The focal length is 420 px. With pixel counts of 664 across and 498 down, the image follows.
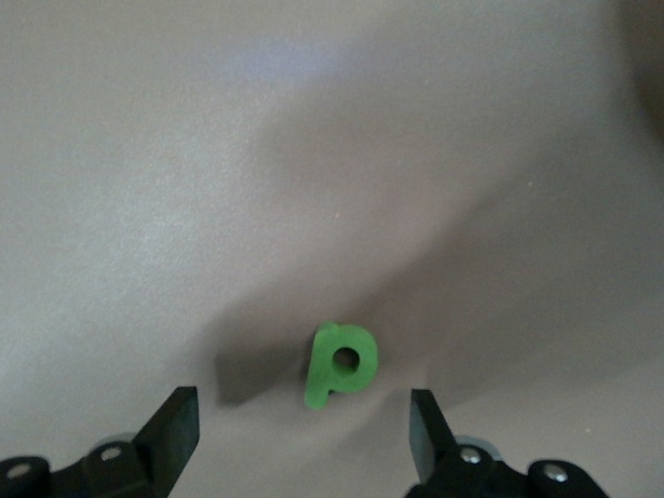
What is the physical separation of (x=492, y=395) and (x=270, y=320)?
3.56 inches

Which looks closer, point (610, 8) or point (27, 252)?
point (610, 8)

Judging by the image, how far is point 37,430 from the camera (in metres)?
0.174

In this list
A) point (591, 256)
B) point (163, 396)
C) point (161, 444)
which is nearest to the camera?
point (161, 444)

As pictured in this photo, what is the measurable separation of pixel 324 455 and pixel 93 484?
0.093 meters

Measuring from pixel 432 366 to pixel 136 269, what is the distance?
118 mm

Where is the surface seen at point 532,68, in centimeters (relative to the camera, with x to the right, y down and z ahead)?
(6.6, -5.9, 13.5)

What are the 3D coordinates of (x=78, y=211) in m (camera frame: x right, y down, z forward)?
(-0.093, -0.014, 0.154)

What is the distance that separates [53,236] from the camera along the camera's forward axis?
15.6 cm

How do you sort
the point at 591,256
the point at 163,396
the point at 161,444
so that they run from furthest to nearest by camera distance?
the point at 163,396
the point at 591,256
the point at 161,444

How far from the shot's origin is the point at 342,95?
0.460 feet

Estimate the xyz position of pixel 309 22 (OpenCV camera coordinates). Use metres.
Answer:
(-0.007, -0.074, 0.136)

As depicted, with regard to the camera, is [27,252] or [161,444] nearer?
[161,444]

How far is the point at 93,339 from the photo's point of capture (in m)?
0.164

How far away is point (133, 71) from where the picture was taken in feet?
0.467

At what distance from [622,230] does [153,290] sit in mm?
171

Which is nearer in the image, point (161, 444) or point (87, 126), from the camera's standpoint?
point (161, 444)

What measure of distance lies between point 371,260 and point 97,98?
112mm

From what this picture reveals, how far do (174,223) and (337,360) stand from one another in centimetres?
7.9

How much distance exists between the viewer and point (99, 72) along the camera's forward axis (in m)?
0.143

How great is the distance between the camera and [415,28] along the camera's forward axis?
13.5cm

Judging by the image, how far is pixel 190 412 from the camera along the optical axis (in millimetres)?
145

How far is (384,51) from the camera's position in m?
0.137
